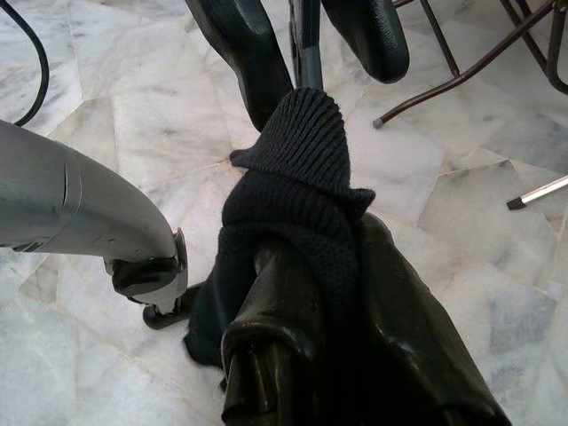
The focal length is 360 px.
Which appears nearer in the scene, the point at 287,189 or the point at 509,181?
the point at 287,189

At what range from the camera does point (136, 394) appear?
0.698 meters

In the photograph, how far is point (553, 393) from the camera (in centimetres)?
69.8

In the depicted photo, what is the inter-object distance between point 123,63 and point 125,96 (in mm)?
151

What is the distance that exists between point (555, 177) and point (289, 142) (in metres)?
1.109

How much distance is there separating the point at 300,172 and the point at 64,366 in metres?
0.867

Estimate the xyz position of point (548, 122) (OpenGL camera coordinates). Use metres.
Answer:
(0.755, 0.244, -1.008)

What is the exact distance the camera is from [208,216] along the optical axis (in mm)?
883

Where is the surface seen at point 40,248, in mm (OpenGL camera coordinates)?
(-200, -33, -288)

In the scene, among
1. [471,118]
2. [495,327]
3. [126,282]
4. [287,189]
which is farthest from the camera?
[471,118]

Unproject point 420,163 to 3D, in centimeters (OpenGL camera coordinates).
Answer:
(36.3, 11.8, -95.0)

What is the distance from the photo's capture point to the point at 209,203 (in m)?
0.902

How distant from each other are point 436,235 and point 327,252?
0.872 m

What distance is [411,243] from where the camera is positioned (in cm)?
84.9

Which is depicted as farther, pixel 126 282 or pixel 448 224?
pixel 448 224

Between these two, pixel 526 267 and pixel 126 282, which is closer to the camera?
pixel 126 282

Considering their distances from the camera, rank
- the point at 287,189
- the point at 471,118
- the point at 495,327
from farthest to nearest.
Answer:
the point at 471,118 → the point at 495,327 → the point at 287,189

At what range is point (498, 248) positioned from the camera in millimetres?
841

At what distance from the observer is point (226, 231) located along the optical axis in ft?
0.272

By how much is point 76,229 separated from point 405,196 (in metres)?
0.783

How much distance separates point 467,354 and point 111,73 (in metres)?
1.305

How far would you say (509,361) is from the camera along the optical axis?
28.56 inches

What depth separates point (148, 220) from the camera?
372 mm
